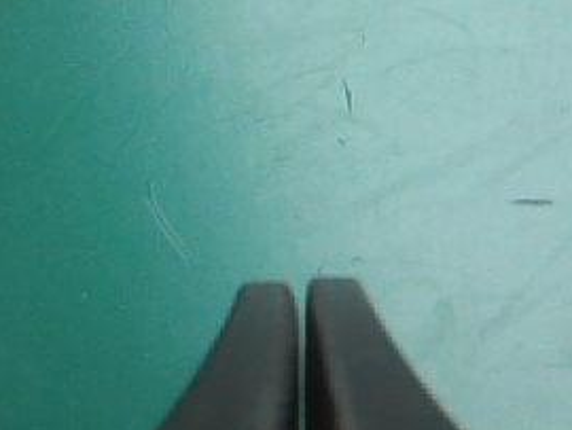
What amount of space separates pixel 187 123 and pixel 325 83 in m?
0.033

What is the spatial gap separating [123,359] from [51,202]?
0.126 ft

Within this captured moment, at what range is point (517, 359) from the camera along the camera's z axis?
220 mm

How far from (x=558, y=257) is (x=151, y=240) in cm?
8.7

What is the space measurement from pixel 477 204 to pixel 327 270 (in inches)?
1.41

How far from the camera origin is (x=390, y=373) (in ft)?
0.315

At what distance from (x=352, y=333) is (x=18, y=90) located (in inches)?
6.27

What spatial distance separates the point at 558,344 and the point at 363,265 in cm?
4.3

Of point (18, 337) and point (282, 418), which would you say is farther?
point (18, 337)

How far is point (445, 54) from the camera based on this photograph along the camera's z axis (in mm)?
239

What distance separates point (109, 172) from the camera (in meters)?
0.235

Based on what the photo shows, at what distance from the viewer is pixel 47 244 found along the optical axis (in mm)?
232

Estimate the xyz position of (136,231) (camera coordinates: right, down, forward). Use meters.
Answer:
(-0.033, 0.004, 0.231)

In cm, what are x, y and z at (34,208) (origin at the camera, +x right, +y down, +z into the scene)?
(-5.5, -0.2, 23.4)

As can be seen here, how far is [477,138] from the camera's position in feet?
0.766

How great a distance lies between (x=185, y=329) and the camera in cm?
22.6

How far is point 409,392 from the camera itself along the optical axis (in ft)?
0.304

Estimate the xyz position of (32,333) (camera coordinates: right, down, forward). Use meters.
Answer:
(-0.053, 0.025, 0.227)

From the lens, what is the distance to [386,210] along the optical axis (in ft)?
0.754
